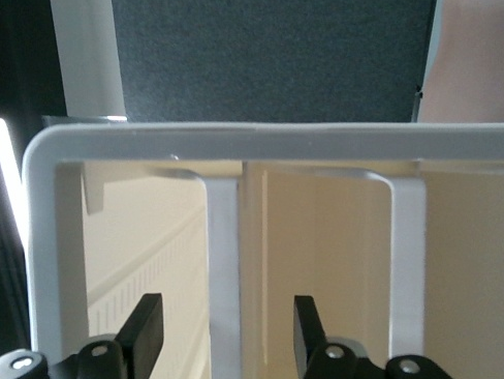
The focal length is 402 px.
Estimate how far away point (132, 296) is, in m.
0.220
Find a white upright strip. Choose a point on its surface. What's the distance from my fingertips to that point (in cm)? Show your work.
Where the fingertips would meet: pixel (225, 329), depth: about 16.4 cm
White upright strip: pixel (224, 256), depth: about 14.5 cm
Forward = object depth - fingertip depth = 14.5 - 16.4 = -1.9 cm
Right of the fingertips: about 0.1 cm
Down from the fingertips: about -3.4 cm
Straight-line distance = sqrt(forward^2 + right^2 + down^2) = sqrt((-1.9)^2 + 0.1^2 + (-3.4)^2) = 3.9 cm
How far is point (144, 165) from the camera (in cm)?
15.2
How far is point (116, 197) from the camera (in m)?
0.193
